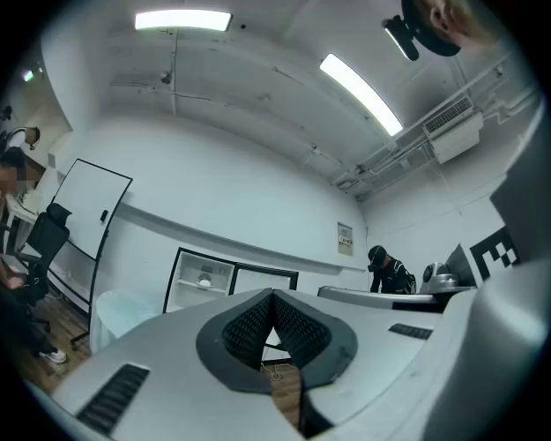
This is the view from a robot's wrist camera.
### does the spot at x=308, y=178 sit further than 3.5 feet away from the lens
Yes.

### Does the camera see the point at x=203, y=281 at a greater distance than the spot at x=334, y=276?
No.

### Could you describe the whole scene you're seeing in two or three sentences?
I'm looking through a fisheye lens into a white room with two bright ceiling lights and exposed pipes overhead. A person in dark clothes and a cap is bending over on the right, while other people, a black office chair and a whiteboard are on the left. A grey and black gripper fills the foreground, with a low cabinet behind it and part of a black-and-white square marker at the right.

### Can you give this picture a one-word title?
Room

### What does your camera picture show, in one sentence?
It shows a wide-angle view of a white-walled room with people in it, with a grey and black gripper filling the foreground.

